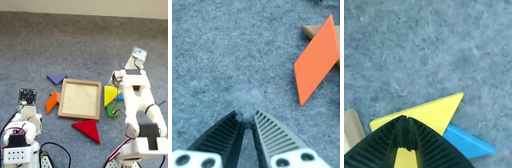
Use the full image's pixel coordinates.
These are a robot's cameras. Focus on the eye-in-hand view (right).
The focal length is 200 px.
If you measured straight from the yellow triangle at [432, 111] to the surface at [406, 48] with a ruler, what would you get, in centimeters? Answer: 4.7 cm
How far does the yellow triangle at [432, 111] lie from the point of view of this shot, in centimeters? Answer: 13.4 cm
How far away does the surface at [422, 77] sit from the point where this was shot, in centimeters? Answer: 14.1 cm
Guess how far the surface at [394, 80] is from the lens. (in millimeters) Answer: 144 mm
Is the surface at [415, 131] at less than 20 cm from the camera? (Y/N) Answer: Y
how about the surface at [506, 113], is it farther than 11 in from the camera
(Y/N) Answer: N
